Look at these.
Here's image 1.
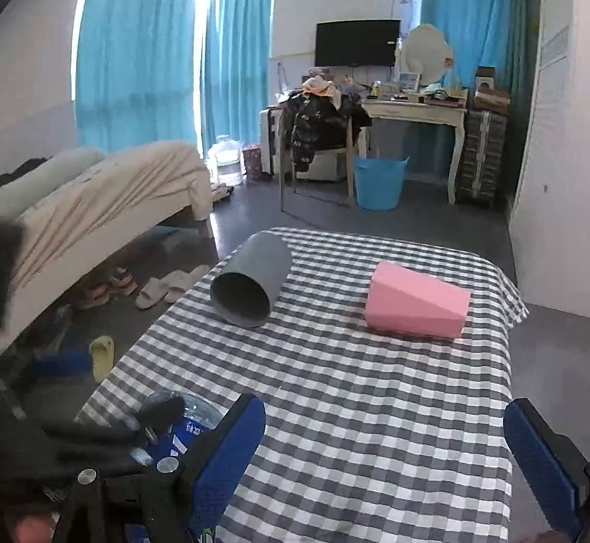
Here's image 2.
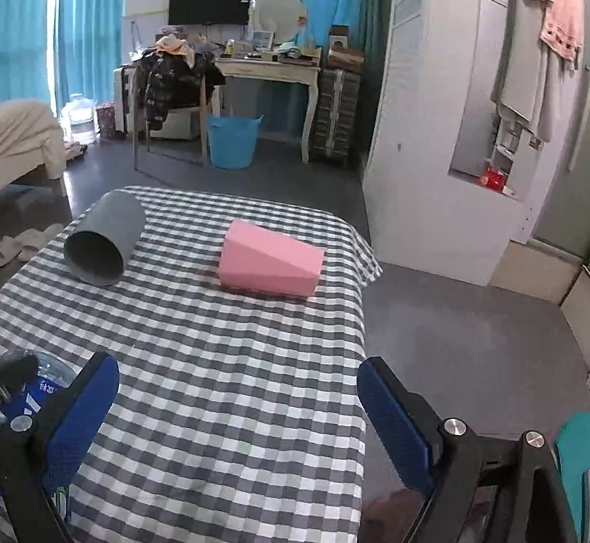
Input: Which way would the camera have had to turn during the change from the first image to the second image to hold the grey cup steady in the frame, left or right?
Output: left
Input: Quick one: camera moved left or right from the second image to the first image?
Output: left
